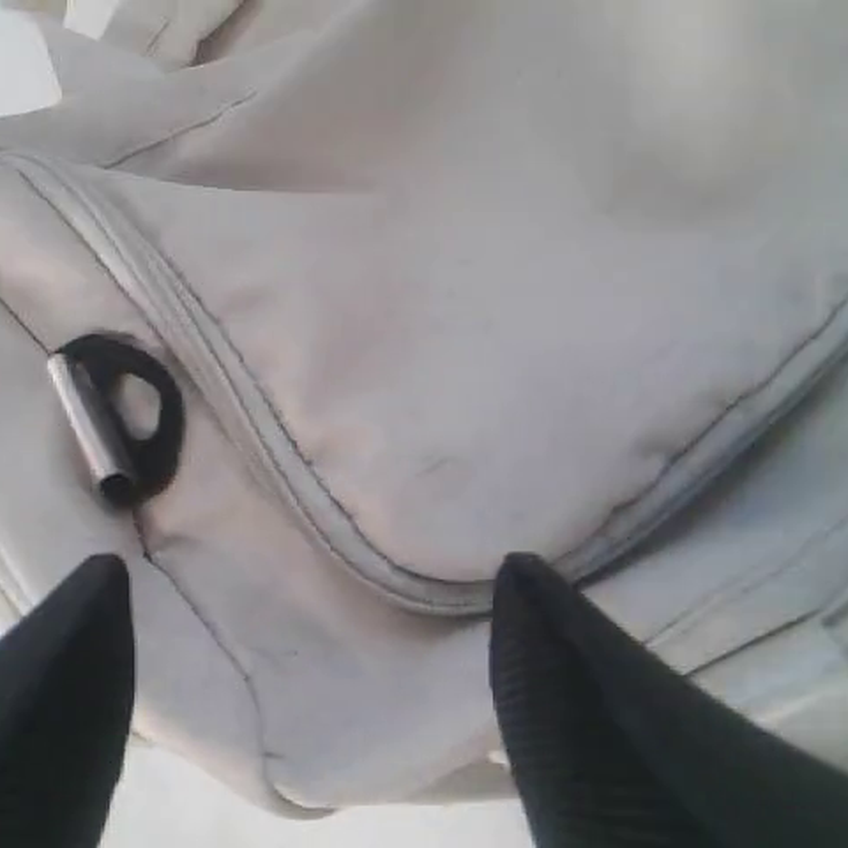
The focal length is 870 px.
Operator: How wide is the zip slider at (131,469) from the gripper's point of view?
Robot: Somewhere near 0.9 inches.
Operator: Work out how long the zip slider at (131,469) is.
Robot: around 1.4 inches
